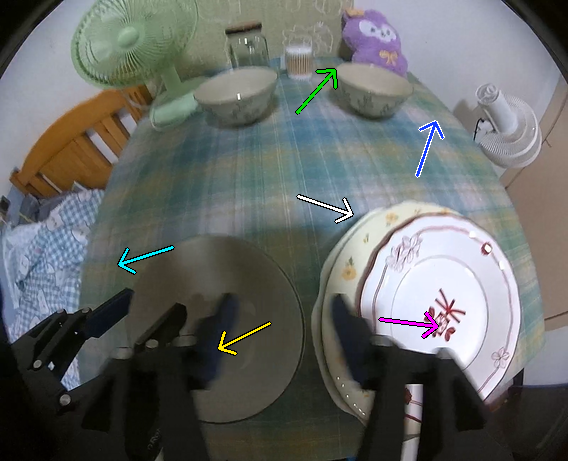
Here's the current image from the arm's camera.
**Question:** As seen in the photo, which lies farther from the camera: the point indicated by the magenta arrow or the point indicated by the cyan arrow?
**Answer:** The point indicated by the cyan arrow

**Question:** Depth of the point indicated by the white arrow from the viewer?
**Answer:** 22.5 cm

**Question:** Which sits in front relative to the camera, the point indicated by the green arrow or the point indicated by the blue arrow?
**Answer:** The point indicated by the blue arrow

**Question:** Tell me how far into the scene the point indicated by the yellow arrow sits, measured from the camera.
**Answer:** 8.1 cm

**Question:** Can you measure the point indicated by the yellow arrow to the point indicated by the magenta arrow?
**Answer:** 17.4 cm

